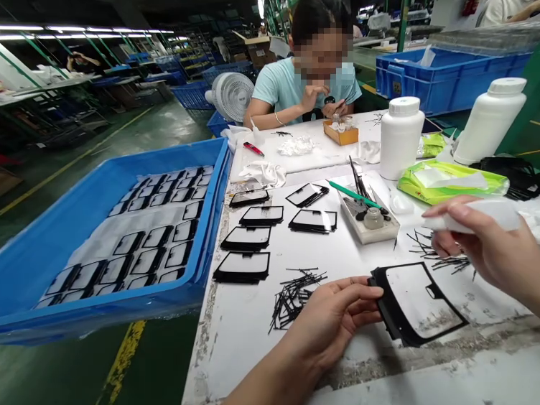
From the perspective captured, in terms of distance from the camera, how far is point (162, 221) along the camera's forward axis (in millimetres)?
736

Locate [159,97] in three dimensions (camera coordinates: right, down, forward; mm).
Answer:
(-2032, -2683, 4884)

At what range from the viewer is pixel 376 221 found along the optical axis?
1.009 ft

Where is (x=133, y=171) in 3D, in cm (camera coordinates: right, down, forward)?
(-49.5, -15.8, 99.8)

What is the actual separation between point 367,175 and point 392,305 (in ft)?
1.152

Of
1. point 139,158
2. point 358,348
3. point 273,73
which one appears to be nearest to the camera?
point 358,348

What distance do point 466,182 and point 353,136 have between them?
36.2cm

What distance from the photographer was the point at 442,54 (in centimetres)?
71.9

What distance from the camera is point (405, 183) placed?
1.216 feet

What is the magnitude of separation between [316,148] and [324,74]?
0.530 m

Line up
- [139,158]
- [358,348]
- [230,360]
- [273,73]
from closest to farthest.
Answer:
[358,348] → [230,360] → [273,73] → [139,158]

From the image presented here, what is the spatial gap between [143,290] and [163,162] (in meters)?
0.709

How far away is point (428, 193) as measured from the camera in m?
0.329

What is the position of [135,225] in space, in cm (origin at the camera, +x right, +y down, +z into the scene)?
(-37.0, 8.5, 75.8)

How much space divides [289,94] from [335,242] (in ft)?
2.619

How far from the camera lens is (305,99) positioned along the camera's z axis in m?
0.691

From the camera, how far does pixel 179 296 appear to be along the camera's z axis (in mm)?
441

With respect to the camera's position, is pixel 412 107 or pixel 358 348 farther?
pixel 412 107

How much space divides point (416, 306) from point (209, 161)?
905mm

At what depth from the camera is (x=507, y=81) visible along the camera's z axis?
0.268 m

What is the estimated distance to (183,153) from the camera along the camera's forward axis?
0.943 meters

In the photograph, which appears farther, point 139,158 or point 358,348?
point 139,158

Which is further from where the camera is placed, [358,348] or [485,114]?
[485,114]
